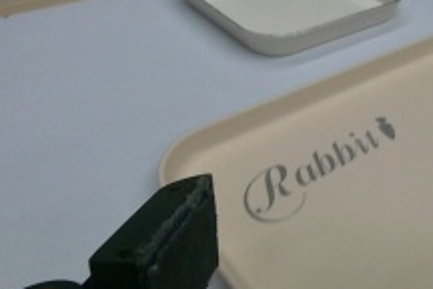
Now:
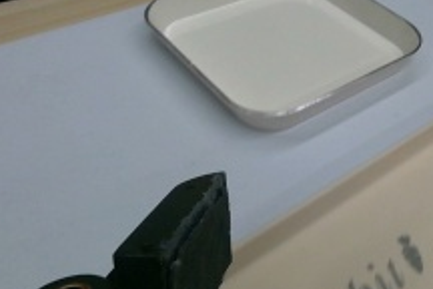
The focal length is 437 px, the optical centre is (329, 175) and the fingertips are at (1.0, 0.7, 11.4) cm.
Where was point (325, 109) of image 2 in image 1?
[321, 41]
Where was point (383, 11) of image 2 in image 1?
out of view
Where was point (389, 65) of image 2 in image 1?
[377, 8]
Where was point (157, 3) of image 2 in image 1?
out of view
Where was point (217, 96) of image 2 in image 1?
[232, 30]
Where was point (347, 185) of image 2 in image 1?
[334, 80]
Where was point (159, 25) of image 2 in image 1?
out of view
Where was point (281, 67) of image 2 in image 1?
[286, 16]
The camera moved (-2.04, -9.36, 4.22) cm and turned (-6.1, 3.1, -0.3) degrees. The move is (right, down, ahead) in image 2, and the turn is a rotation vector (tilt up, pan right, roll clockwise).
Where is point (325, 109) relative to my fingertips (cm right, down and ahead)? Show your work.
In image 1: (321, 41)
Lens distortion: small
Corrected for the turn = (321, 41) rotated by (6.1, -3.1, 0.3) degrees = (297, -12)
Shift in y = -12 − 109 = -121 px
Pixels from centre = -12 − 175 = -187 px
Depth = (focal length × move down − pixels from centre × move ahead) ÷ shift = (437 × (-9.36) − (-187) × 4.22) ÷ (-121) = (-4090.32 − (-789.14)) ÷ (-121) = -3301.18 ÷ (-121) = 27.3 cm
Right of the camera = (x − centre x) × depth ÷ focal length = (325 − 329) × 27.3 ÷ 437 = -0.2 cm
Down from the camera = (y − centre y) × depth ÷ focal length = (109 − 175) × 27.3 ÷ 437 = -4.1 cm
Offset = (right, down, depth) − fingertips = (-0.2, -4.1, 27.3) − (1.0, 0.7, 11.4) = (-1.2, -4.8, 15.9) cm
Is that point where the fingertips would close? no
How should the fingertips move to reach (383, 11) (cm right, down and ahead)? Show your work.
In image 1: out of view, so can't triangulate
Estimated depth ≈ 32.7 cm
Right of the camera = (x − centre x) × depth ÷ focal length = (383 − 329) × 32.7 ÷ 437 = 4.0 cm
Down from the camera = (y − centre y) × depth ÷ focal length = (11 − 175) × 32.7 ÷ 437 = -12.3 cm
Offset = (right, down, depth) − fingertips = (4.0, -12.3, 32.7) − (1.0, 0.7, 11.4) = (3.0, -13.0, 21.3) cm
Is that point where the fingertips would close? no
